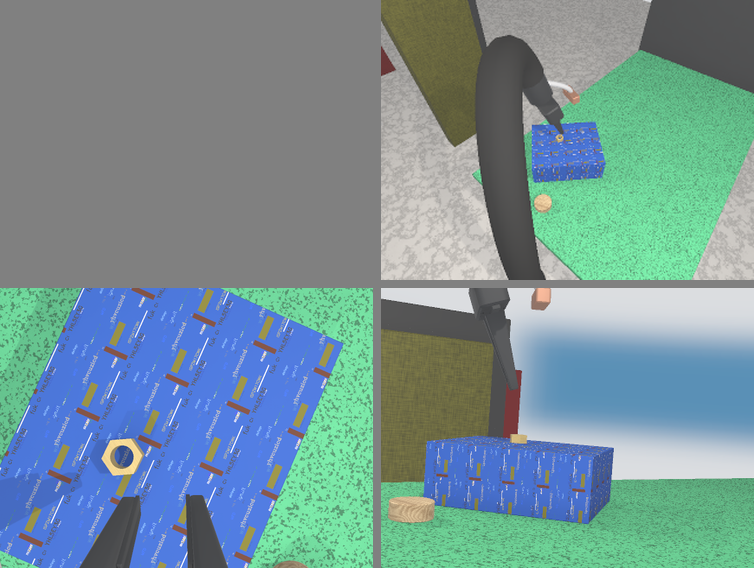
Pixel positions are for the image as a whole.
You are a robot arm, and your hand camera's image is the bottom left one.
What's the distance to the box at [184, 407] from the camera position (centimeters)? 22.1
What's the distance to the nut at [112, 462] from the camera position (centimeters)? 20.9
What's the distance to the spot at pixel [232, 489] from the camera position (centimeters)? 22.0
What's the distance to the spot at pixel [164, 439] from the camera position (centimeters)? 22.0
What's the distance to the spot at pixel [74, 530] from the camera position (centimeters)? 21.7
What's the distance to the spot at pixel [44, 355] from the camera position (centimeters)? 31.5
